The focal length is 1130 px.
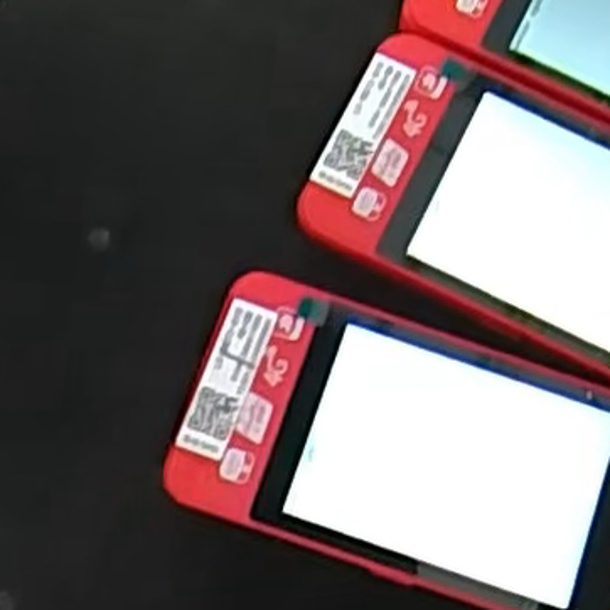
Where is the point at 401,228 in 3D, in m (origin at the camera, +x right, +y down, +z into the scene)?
(0.026, -0.020, 0.298)

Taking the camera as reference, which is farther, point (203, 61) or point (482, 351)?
point (203, 61)

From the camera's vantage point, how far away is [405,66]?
0.30m

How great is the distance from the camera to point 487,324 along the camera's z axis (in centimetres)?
28.8

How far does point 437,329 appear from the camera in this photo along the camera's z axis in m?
0.29

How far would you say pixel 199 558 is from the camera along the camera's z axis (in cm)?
30.1

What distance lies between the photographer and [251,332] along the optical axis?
0.961 ft

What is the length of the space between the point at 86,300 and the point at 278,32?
93 millimetres

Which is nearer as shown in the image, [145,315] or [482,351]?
[482,351]

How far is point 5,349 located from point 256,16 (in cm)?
11.7

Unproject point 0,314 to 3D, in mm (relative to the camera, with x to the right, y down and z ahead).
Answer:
(-82, 2, 316)

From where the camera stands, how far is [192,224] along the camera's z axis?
31.7cm

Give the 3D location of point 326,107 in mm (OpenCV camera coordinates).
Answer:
(6, -54, 309)

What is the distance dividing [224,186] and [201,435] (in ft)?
0.23

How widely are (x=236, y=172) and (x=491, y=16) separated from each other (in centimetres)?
8.2

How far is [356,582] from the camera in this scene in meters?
0.29

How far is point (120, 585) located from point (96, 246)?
0.296ft

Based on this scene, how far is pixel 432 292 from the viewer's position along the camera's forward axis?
11.42 inches

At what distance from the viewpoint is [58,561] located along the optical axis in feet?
1.01

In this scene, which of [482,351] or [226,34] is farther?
[226,34]

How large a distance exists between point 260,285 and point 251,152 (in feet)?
0.14
